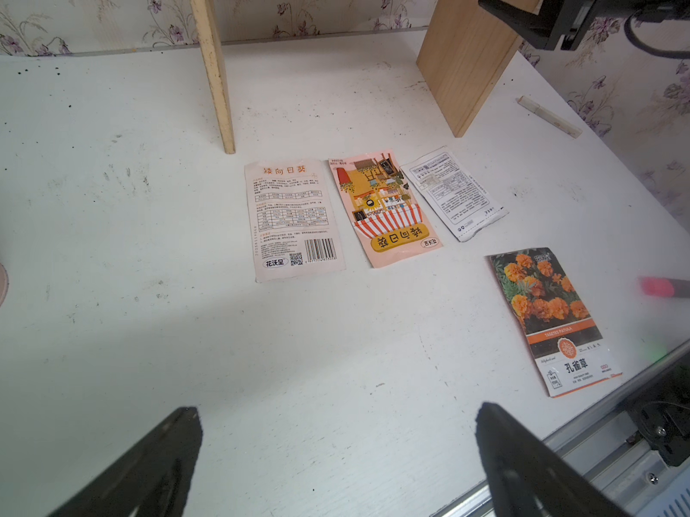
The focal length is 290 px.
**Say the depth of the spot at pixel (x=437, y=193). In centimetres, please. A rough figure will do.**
45 cm

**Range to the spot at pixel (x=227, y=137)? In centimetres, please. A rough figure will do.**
39 cm

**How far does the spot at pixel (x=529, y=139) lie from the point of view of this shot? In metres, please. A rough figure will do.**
0.55 m

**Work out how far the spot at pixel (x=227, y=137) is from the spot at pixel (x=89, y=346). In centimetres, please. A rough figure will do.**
27 cm

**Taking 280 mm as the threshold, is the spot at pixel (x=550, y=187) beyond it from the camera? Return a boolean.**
true

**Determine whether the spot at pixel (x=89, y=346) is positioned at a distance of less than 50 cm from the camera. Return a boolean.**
true

